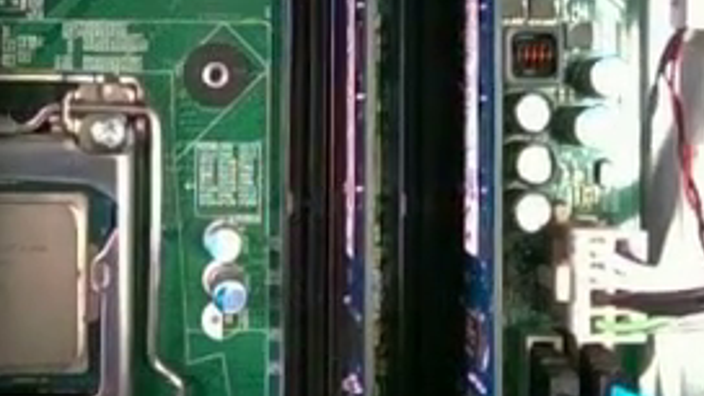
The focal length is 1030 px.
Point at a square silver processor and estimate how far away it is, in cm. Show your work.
Position in the image: (3, 254)
Opposite edges: (3, 195), (3, 376)
Apparent span = 376 − 195 = 181 px
Actual span ≈ 3.2 cm
Distance = focal length × actual span ÷ apparent span = 1030 × 3.2 ÷ 181 = 18.2 cm
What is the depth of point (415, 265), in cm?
18.7
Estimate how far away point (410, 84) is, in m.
0.185
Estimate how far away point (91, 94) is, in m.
0.189
